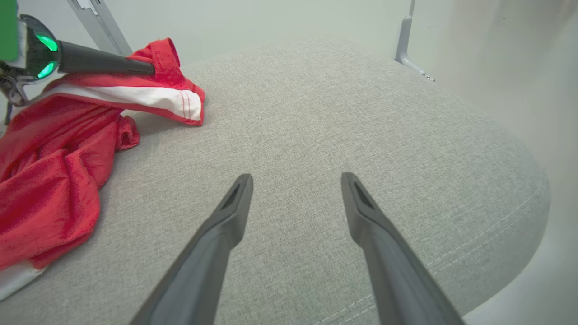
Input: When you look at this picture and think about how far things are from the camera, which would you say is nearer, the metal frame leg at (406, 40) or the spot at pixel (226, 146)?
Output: the spot at pixel (226, 146)
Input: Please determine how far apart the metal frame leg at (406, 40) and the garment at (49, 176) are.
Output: 44.2 inches or so.
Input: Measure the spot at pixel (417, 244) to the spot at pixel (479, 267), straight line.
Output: The distance is about 2.3 inches.
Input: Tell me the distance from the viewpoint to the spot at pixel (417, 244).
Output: I'd say 6.5 inches.
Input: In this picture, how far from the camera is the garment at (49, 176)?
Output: It's about 6.6 inches away.
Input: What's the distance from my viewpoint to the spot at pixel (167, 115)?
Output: I'd estimate 9.6 inches.
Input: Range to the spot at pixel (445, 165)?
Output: Looks like 7.8 inches.
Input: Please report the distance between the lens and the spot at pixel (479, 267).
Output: The camera is 6.6 inches from the spot at pixel (479, 267).
